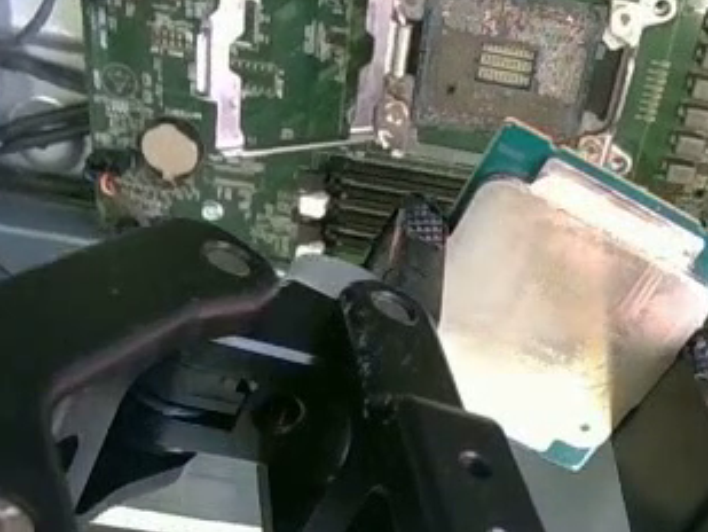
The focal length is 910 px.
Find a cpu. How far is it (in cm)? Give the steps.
Location: (573, 317)
Endpoints: (448, 237), (667, 367)
Size in pixels = √((667 − 448)² + (367 − 237)²) = 255 px
Physical size ≈ 4.2 cm
Depth = focal length × physical size ÷ size in pixels = 910 × 4.2 ÷ 255 = 15.0 cm
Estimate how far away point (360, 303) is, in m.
0.110
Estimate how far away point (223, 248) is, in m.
0.104
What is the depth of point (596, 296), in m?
0.142
